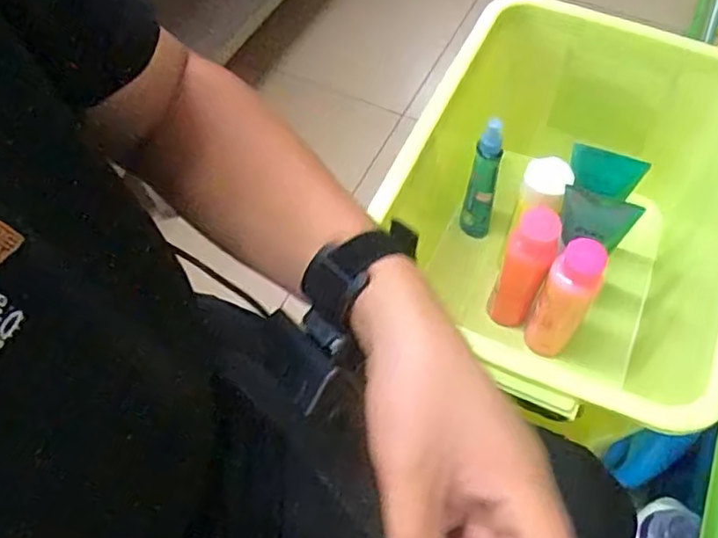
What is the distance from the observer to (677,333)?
80.0 centimetres

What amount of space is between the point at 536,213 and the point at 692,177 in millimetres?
353

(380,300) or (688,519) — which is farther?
(688,519)

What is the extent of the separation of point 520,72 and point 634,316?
39.4cm

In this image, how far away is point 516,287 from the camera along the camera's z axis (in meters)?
0.727

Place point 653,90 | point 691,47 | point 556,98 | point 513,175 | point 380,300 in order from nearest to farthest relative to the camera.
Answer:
point 380,300 → point 691,47 → point 653,90 → point 556,98 → point 513,175

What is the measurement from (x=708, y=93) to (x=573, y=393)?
1.667 feet

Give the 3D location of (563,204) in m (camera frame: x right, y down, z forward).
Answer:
(0.244, -0.077, 0.686)

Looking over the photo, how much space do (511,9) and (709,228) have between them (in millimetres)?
433

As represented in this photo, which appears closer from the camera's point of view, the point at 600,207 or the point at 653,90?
the point at 600,207

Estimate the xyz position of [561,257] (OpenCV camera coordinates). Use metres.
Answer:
(0.229, -0.014, 0.651)

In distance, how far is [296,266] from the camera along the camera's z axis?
1.148ft

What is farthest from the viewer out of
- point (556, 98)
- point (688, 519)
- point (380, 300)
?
point (556, 98)

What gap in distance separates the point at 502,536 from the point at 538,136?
76.2cm

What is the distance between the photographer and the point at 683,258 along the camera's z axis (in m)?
0.826

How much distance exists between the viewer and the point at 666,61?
0.745 metres

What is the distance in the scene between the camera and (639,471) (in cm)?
72.7

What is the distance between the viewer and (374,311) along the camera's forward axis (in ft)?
0.984

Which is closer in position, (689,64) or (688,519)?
(688,519)

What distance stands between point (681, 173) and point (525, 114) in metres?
0.251

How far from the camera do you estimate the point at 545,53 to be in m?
0.821

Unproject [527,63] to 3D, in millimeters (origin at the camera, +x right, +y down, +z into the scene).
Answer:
(250, -303, 849)

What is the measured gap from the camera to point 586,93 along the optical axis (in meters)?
0.846
